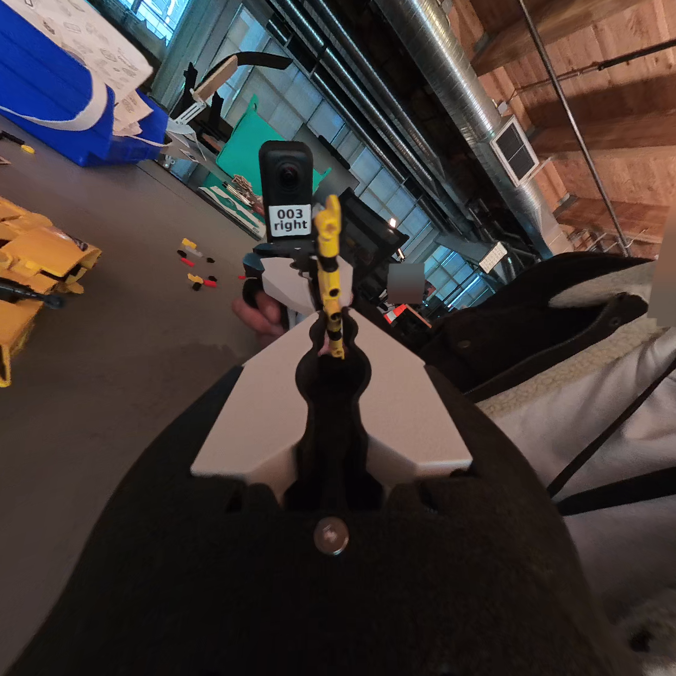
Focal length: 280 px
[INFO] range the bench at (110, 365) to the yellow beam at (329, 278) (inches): 6.4
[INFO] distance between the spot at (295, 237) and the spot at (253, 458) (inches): 10.1
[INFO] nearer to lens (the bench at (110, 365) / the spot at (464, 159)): bench at (110, 365)
